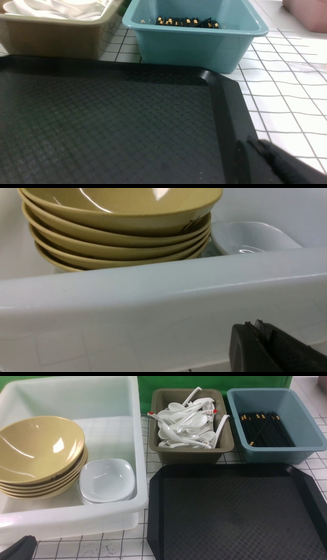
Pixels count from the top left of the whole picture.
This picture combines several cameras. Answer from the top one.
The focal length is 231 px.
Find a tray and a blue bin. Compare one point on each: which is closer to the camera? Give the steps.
Tray: pixel (227, 102), depth ≈ 33.4 cm
Blue bin: pixel (189, 48), depth ≈ 40.1 cm
Depths: 33.4 < 40.1
Closer to the camera: tray
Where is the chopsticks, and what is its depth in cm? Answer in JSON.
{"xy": [186, 21], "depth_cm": 62.5}
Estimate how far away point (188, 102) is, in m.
0.37
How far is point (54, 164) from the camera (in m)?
0.26
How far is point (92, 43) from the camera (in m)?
0.41
